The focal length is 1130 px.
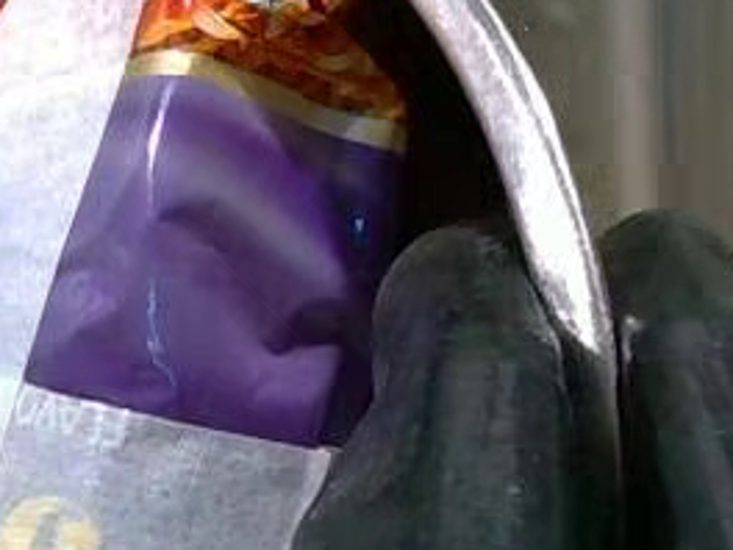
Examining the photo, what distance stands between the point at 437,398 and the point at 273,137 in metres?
0.06

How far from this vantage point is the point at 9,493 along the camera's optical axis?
0.12 m

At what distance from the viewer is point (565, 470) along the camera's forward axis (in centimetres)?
6.5

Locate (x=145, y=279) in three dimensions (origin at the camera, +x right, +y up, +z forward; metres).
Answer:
(-0.021, 0.000, 0.113)

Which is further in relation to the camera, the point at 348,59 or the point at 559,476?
the point at 348,59

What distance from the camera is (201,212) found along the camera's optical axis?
0.375 ft

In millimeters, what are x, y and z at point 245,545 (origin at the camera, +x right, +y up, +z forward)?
(-12, -26, 114)

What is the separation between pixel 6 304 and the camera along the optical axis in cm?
12.0

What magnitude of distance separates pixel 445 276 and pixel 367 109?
1.67 inches

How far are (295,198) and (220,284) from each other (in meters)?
0.01

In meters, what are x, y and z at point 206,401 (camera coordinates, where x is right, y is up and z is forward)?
(-0.015, -0.012, 0.113)

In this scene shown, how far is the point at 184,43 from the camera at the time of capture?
0.391 feet

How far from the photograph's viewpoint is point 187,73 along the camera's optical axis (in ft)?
0.39

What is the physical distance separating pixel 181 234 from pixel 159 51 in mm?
21

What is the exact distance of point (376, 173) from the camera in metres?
0.12

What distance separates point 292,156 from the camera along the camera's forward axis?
120 millimetres

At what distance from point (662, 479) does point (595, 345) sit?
1.5cm

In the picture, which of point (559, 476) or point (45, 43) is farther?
point (45, 43)

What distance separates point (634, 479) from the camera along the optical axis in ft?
0.23
